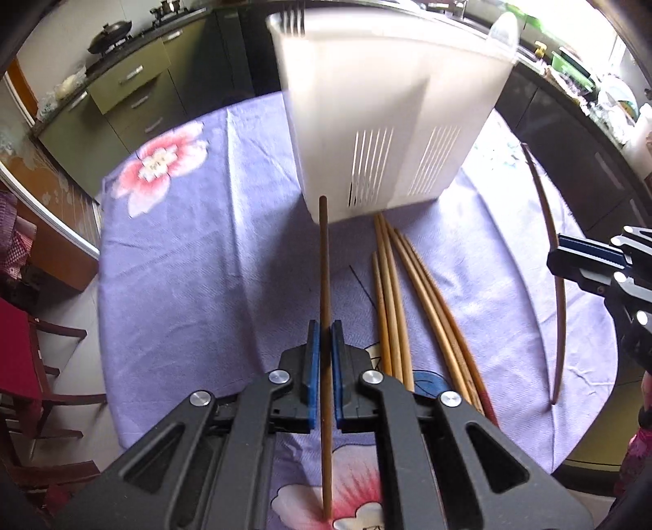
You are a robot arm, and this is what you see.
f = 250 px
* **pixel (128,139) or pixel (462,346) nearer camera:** pixel (462,346)
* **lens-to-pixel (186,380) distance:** 168 mm
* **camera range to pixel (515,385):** 156 mm
